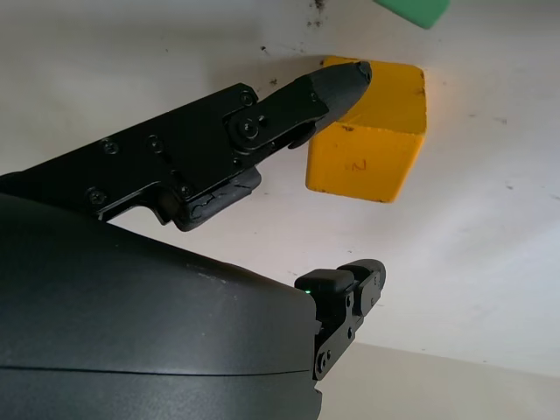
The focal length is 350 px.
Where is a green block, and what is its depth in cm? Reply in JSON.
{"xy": [426, 17], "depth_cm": 9.8}
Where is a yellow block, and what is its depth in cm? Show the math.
Position in the image: (362, 157)
Edge pixels: (357, 197), (380, 62)
Size in the image = √((380 - 357)² + (197 - 62)²) = 137 px
Physical size ≈ 6.6 cm
Distance from the camera = focal length · physical size / size in the image = 350 · 6.6 / 137 = 16.9 cm
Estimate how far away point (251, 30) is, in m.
0.164
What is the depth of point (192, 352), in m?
0.064
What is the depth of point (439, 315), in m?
0.422
